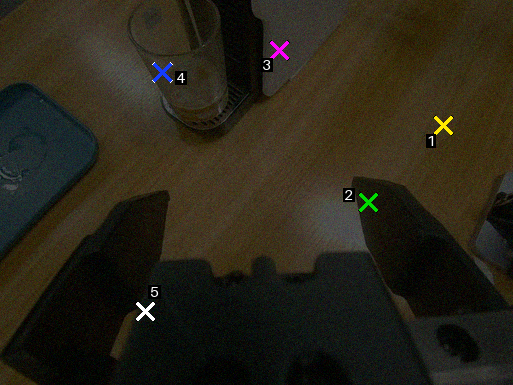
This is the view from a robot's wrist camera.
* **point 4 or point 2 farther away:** Point 4
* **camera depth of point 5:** 1.9 inches
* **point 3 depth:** 9.4 inches
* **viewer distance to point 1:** 11.4 inches
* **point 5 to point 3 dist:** 10.4 inches
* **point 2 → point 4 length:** 7.5 inches
